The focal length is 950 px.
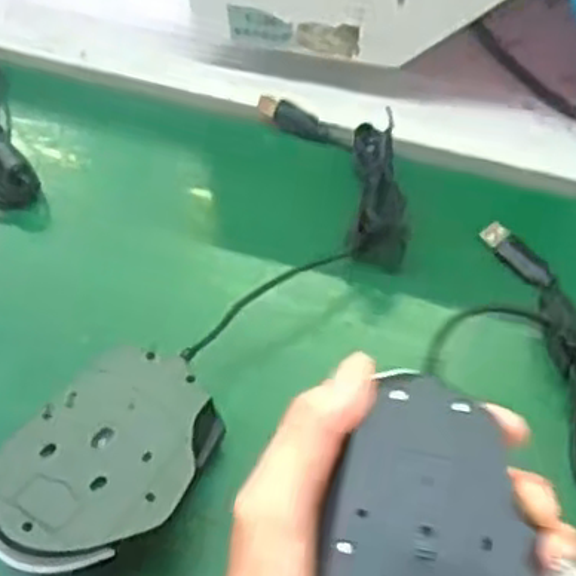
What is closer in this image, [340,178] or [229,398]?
[229,398]

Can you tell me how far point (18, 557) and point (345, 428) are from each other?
139mm

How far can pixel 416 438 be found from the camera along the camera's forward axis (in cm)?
31.5

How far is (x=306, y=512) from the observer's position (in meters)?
0.301

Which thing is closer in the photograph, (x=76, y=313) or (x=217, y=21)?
(x=76, y=313)

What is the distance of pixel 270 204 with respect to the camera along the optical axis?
54.5 centimetres

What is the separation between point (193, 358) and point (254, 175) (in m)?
0.154

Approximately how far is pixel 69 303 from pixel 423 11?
24.9 cm

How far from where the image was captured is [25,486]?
1.205 feet

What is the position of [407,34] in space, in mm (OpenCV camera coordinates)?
(66, -141, 531)

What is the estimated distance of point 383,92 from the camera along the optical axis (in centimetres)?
57.8

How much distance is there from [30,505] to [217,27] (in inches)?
12.61

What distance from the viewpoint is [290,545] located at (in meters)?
0.297

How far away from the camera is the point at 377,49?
0.544 m

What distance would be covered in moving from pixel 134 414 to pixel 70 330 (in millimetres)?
111

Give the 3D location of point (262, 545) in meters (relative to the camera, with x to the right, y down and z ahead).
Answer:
(-0.008, 0.080, 0.296)

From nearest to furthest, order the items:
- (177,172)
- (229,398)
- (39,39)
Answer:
(229,398), (177,172), (39,39)

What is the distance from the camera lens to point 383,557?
297 mm

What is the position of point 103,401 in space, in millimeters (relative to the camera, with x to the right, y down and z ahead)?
(-79, 49, 404)

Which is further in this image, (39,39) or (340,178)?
(39,39)

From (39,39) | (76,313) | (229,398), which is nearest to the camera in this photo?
(229,398)

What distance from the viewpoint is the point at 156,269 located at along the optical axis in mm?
522

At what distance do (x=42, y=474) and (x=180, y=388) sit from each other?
0.237ft
